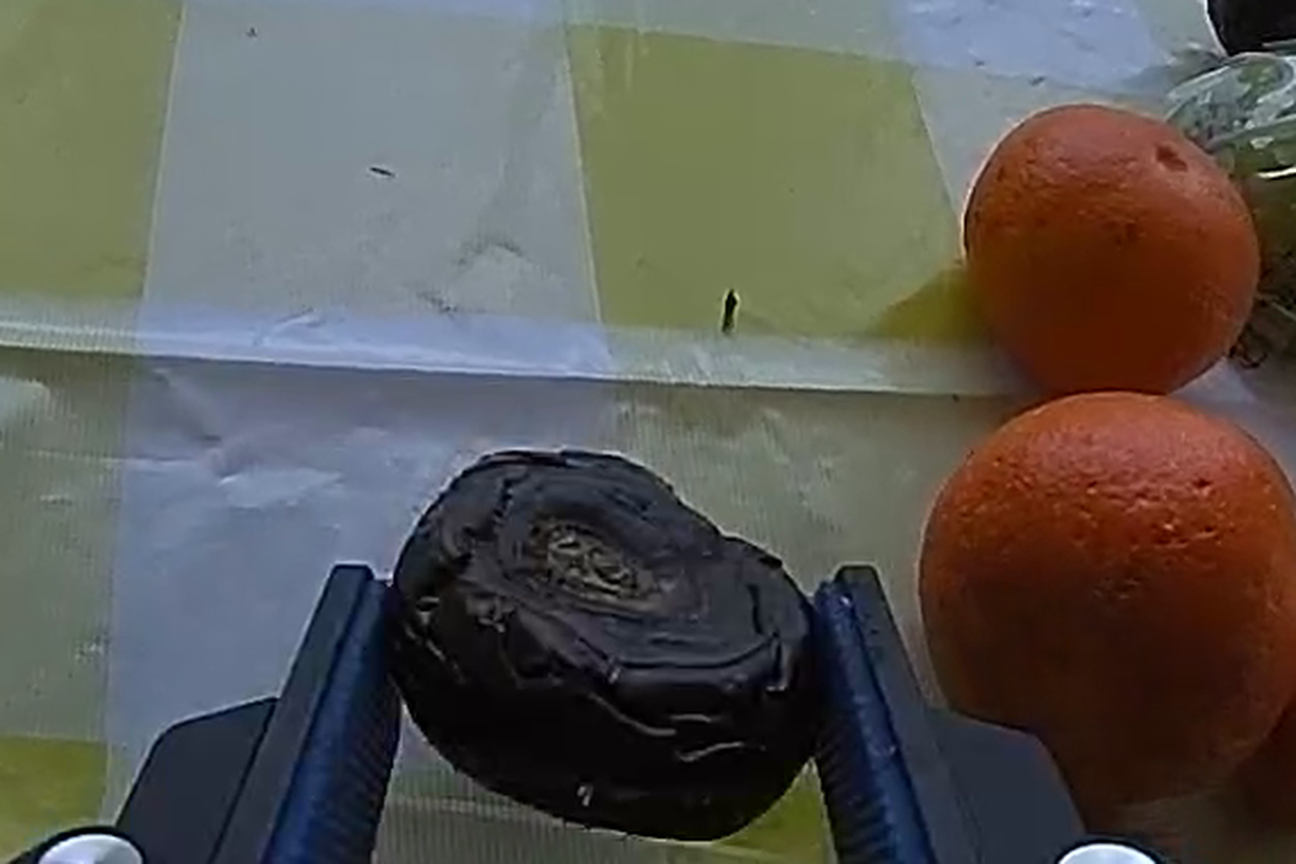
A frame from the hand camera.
### Hey, quick question: would the dark wrinkled fruit seen at (596, 651) be narrow enough for the gripper if the fingers open to 7 cm? (Y/N)
Y

### As the image shows it, is the dark wrinkled fruit seen at (596, 651) left or right of the big orange seen at (1115, 560)?
left

